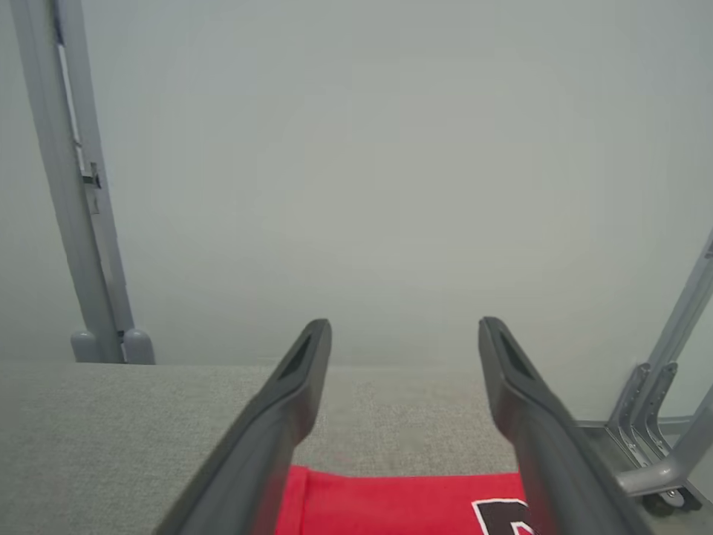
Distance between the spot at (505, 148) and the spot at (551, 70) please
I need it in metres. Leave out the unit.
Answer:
0.114
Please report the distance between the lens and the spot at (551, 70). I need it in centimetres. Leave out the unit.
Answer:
49.0
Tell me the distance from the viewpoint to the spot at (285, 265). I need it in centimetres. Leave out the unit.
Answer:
59.9
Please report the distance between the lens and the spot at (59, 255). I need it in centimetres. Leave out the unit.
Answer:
58.2
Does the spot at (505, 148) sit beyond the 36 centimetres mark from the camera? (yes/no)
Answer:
Yes
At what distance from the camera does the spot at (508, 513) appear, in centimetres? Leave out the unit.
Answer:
19.2
